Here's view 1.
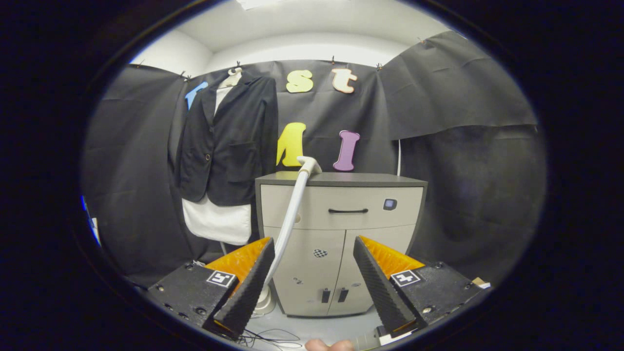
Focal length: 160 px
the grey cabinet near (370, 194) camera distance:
437 millimetres
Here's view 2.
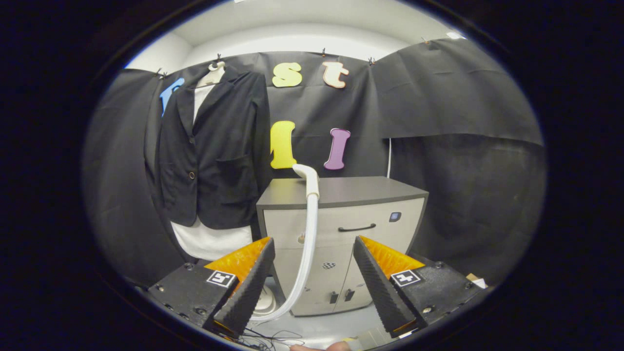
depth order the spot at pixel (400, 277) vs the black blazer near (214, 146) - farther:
the black blazer near (214, 146)
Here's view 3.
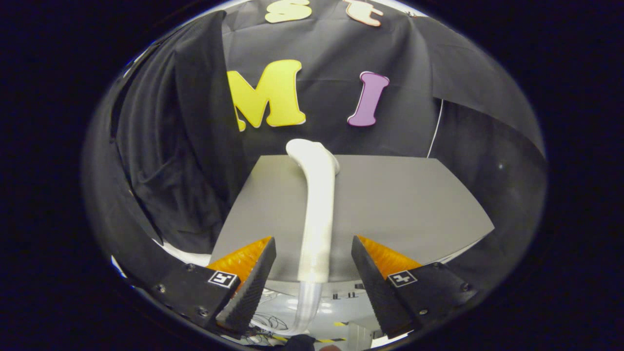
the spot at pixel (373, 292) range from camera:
73 millimetres
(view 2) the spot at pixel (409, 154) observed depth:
843 millimetres
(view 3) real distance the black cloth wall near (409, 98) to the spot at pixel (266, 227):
765 millimetres
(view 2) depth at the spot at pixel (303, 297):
477 millimetres
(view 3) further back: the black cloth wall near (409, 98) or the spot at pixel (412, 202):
the black cloth wall near (409, 98)
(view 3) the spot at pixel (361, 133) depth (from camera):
662 millimetres
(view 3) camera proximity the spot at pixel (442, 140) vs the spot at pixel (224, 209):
the spot at pixel (224, 209)
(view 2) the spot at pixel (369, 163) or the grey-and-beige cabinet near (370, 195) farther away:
the spot at pixel (369, 163)
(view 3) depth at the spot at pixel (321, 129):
617 millimetres
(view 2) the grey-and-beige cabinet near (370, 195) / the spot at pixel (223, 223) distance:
455 millimetres
